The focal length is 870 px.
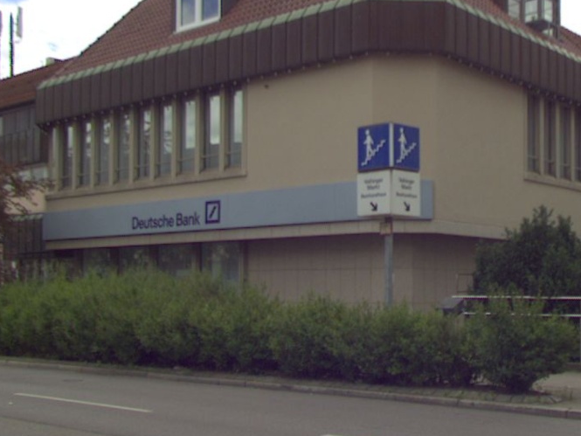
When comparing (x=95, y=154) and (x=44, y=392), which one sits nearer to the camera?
(x=44, y=392)

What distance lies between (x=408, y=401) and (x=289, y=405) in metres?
1.61

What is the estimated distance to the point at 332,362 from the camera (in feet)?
44.6

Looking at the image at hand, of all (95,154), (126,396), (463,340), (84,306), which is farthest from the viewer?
(95,154)

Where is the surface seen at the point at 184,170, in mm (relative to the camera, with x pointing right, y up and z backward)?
(-3058, 1311, -25632)

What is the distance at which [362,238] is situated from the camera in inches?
847

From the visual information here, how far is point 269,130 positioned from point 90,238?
27.0 ft

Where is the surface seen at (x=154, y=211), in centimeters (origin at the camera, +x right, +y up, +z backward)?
(-396, 18, -2571)

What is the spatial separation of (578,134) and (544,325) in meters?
16.7

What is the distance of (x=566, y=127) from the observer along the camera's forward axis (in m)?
25.8

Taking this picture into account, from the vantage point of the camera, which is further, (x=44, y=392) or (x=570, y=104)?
(x=570, y=104)

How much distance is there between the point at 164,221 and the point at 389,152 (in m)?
12.6

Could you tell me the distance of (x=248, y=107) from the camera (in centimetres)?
2329

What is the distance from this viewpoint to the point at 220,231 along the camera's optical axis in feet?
78.1

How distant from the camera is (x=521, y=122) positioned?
926 inches

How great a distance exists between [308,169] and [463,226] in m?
4.03

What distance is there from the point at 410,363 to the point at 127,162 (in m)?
17.1

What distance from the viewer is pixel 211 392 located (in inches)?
519

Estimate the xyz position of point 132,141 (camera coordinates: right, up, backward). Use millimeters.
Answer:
(-4750, 2245, -26761)

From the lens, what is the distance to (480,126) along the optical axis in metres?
21.9

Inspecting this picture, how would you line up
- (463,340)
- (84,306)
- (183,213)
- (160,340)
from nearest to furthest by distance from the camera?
(463,340)
(160,340)
(84,306)
(183,213)

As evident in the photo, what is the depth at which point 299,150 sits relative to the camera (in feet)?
72.1

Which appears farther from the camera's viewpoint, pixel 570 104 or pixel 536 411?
pixel 570 104
